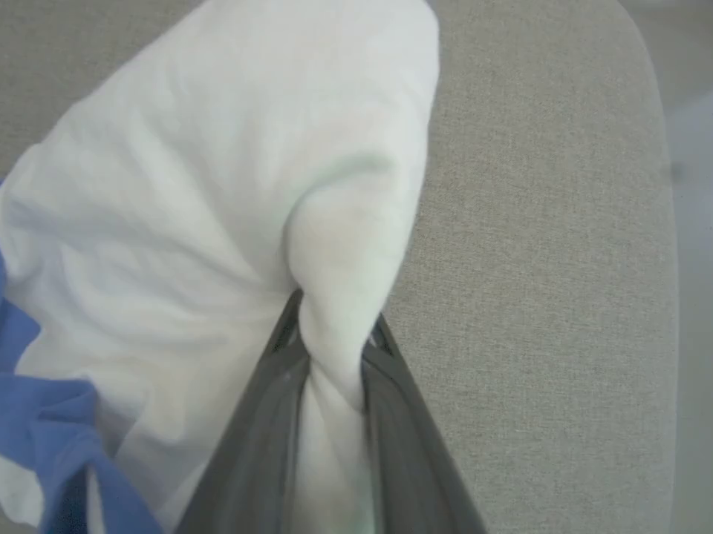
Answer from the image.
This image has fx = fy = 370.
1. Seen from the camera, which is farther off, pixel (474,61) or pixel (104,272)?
Pixel (474,61) is the farther one.
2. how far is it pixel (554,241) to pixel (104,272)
They're about 22cm apart.
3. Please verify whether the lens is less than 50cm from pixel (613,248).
Yes.
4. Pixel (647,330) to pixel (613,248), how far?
Roughly 5cm.
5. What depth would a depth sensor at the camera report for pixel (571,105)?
It's roughly 25cm from the lens.
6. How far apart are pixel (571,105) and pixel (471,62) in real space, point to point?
roughly 7cm
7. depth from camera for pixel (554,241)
About 22cm.
